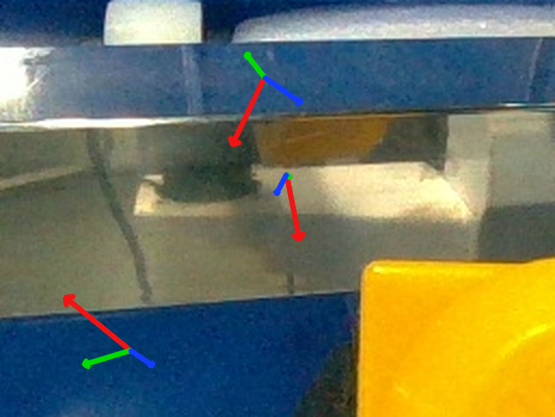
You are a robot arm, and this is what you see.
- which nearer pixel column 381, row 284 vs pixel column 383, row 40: pixel column 381, row 284
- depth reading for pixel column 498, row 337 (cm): 6
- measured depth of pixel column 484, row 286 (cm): 7
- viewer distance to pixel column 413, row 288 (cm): 7
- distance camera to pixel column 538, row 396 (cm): 6
